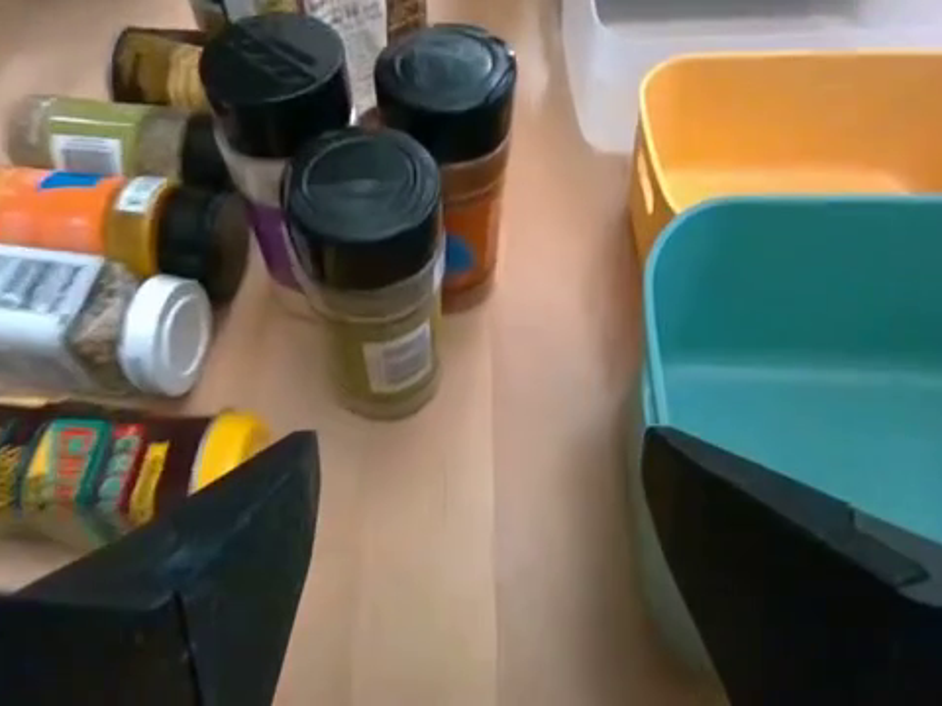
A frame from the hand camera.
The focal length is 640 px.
- How wide is the green-labelled jar @ (364, 173) from the gripper's point of view?
Options: 0.022 m | 0.142 m | 0.077 m | 0.041 m
- 0.041 m
- Which lies at a shorter distance from the camera: the yellow lid @ (236, 438) or the yellow tub?
Options: the yellow lid | the yellow tub
- the yellow lid
- From where this photo was taken, how far away is the green-labelled jar @ (364, 173)?
Options: 0.171 m | 0.101 m | 0.289 m | 0.490 m
- 0.171 m
